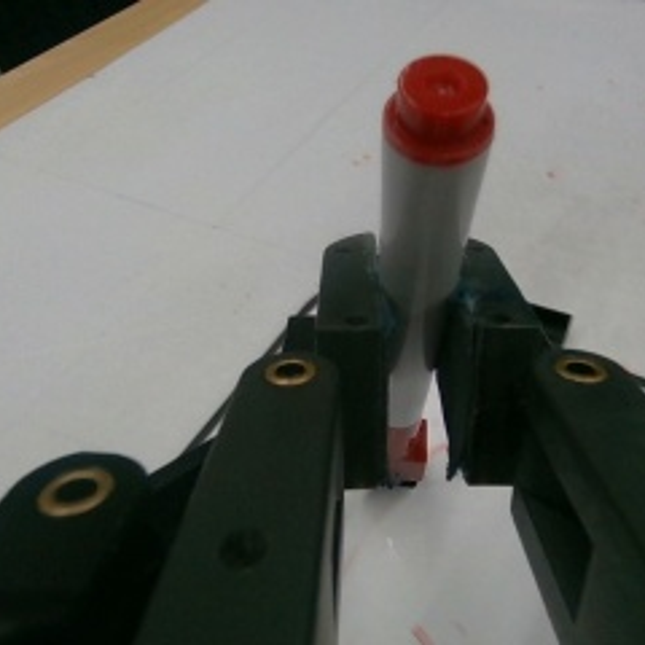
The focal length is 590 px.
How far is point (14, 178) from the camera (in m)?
0.265
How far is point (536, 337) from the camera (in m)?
0.084
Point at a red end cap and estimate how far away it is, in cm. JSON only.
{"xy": [439, 122], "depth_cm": 6.8}
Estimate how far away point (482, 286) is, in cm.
9.5
